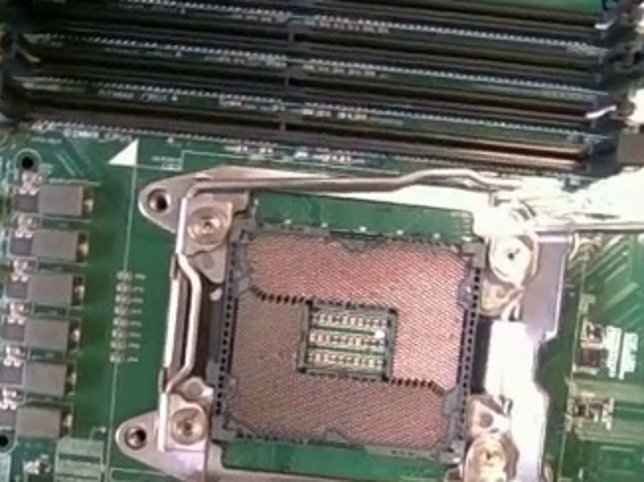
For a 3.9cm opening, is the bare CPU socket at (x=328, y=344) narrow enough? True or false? false
